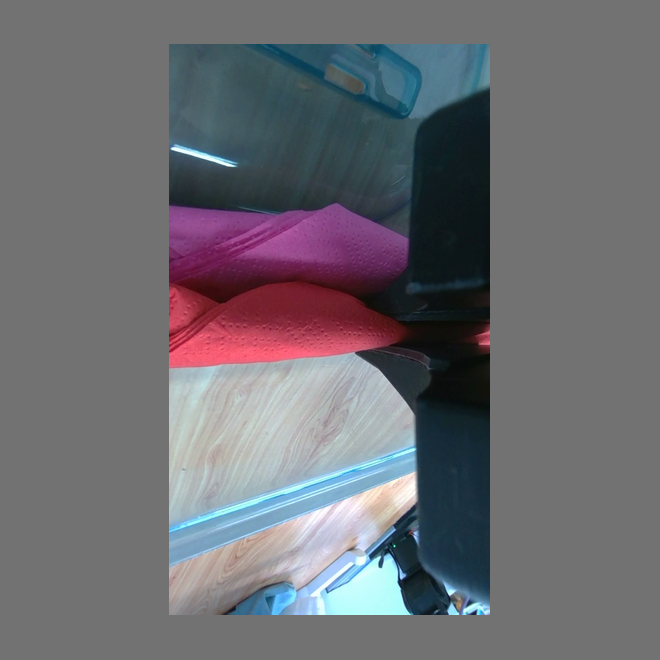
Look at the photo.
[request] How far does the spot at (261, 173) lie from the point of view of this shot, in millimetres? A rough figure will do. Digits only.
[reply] 100
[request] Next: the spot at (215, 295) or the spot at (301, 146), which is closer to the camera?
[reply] spot at (215, 295)
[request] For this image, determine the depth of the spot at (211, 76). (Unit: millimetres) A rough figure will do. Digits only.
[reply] 80
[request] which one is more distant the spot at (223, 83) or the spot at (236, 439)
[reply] spot at (236, 439)
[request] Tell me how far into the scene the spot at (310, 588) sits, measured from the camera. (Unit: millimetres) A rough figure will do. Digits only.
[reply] 610
